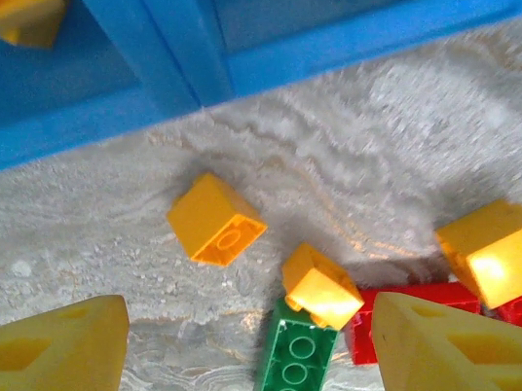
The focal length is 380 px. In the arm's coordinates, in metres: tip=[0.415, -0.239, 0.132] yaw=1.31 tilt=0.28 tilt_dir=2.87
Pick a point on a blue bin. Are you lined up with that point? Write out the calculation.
Blue bin: at (284, 21)
Spot straight below the gripper: (248, 215)
Gap right in the image ≈ 0.018 m
Gap up in the image ≈ 0.090 m
Image right, in the arm's axes = (cos(yaw), sin(yaw)) = (cos(1.31), sin(1.31)) = (0.258, 0.966)
Image up, in the arm's axes = (-sin(yaw), cos(yaw)) = (-0.966, 0.258)
Move = gap right · image right + gap up · image up = 0.018 · (0.258, 0.966) + 0.090 · (-0.966, 0.258) = (-0.082, 0.041) m
Target = tip + move = (0.415, -0.239) + (-0.082, 0.041) = (0.333, -0.198) m
Distance to move = √((-0.082)² + 0.041²) = 0.092 m
Lined up (within 0.02 m)? 0.092 ≥ 0.02, so no
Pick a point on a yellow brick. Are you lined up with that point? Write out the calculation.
Yellow brick: at (319, 288)
Spot straight below the gripper: (248, 215)
Gap right in the image ≈ 0.034 m
Gap up in the image ≈ -0.032 m
Image right, in the arm's axes = (cos(yaw), sin(yaw)) = (cos(1.31), sin(1.31)) = (0.258, 0.966)
Image up, in the arm's axes = (-sin(yaw), cos(yaw)) = (-0.966, 0.258)
Move = gap right · image right + gap up · image up = 0.034 · (0.258, 0.966) + (-0.032) · (-0.966, 0.258) = (0.040, 0.025) m
Target = tip + move = (0.415, -0.239) + (0.040, 0.025) = (0.455, -0.214) m
Distance to move = √(0.040² + 0.025²) = 0.047 m
Lined up (within 0.02 m)? 0.047 ≥ 0.02, so no
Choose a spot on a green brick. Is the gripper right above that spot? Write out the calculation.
Green brick: at (298, 351)
Spot straight below the gripper: (248, 215)
Gap right in the image ≈ 0.026 m
Gap up in the image ≈ -0.074 m
Image right, in the arm's axes = (cos(yaw), sin(yaw)) = (cos(1.31), sin(1.31)) = (0.258, 0.966)
Image up, in the arm's axes = (-sin(yaw), cos(yaw)) = (-0.966, 0.258)
Move = gap right · image right + gap up · image up = 0.026 · (0.258, 0.966) + (-0.074) · (-0.966, 0.258) = (0.078, 0.006) m
Target = tip + move = (0.415, -0.239) + (0.078, 0.006) = (0.493, -0.233) m
Distance to move = √(0.078² + 0.006²) = 0.078 m
Lined up (within 0.02 m)? 0.078 ≥ 0.02, so no
